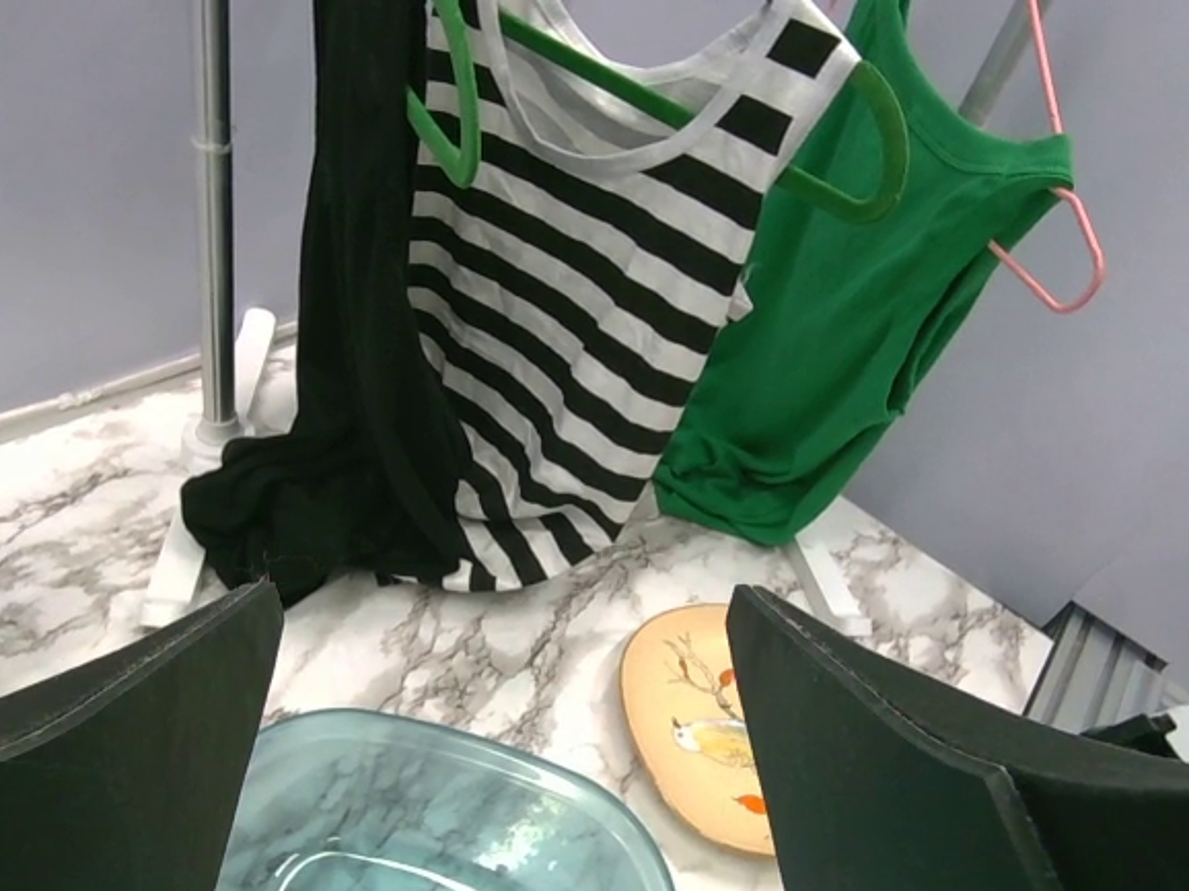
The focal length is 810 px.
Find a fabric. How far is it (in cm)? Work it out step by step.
Pixel: (807, 381)
Edge pixels: (755, 540), (955, 111)
Span in pixels = √((955 − 755)² + (540 − 111)²) = 473 px
Actual span ≈ 36.3 cm
Distance from the camera = focal length × actual span / span in pixels = 810 × 36.3 / 473 = 62.2 cm
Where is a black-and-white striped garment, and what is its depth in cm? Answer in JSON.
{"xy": [579, 289], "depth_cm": 54.0}
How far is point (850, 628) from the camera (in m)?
0.657
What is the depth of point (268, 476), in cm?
53.6
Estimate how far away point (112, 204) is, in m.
0.612
